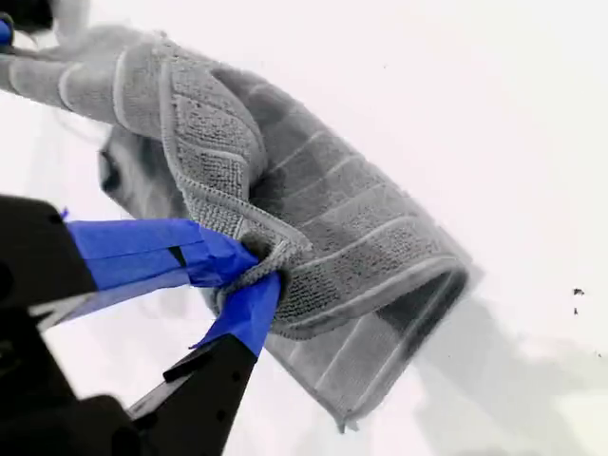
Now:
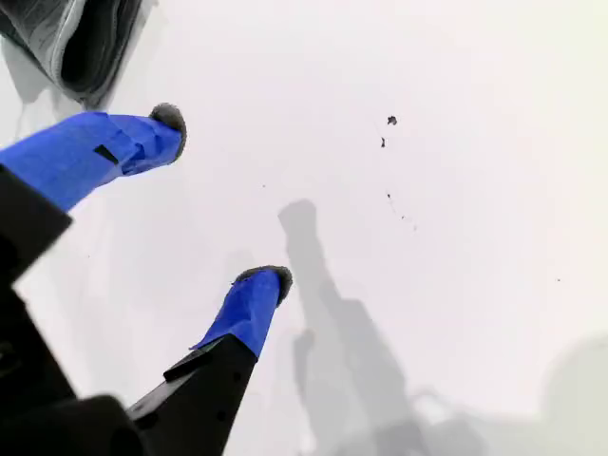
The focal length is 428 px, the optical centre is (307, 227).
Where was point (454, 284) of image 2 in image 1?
out of view
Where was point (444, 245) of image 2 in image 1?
out of view
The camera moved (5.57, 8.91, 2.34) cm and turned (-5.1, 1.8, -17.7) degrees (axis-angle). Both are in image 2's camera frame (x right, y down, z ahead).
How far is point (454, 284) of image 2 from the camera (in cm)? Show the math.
Same point in image 1: out of view, so can't triangulate
Depth by eye ≈ 15.2 cm
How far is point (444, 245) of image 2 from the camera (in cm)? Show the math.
Same point in image 1: out of view, so can't triangulate
Depth by eye ≈ 15.3 cm
